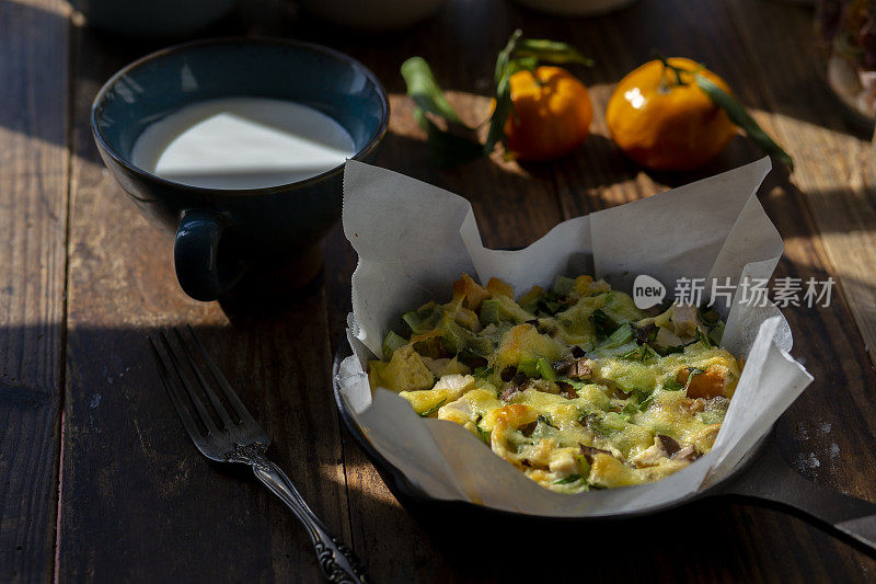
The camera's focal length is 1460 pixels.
Could you work out the distance between the silver fork seen at <240, 443> and the scrambled egg seen at <568, 379>, in inches? Leave out the unit.
=> 5.5
Range to the scrambled egg seen at <568, 379>, in inches? Leave out the unit.
=> 23.6
how about the silver fork seen at <240, 443>, is it farther than 10 in from the camera
True or false?
=> true
Distance of the blue ceramic mug seen at <249, 214> from the lens, in inches? Leave out the unit.
=> 24.9
distance camera the parchment paper seen at <591, 243>
(in inches) Leave out the unit.
=> 25.6
whats closer to the camera the point at <544, 469> or the point at <237, 392>
=> point at <544, 469>
Could you work out the distance between the point at <544, 469> and the parchment paper seen at <591, 243>, in inches? Leave out the unit.
=> 5.4
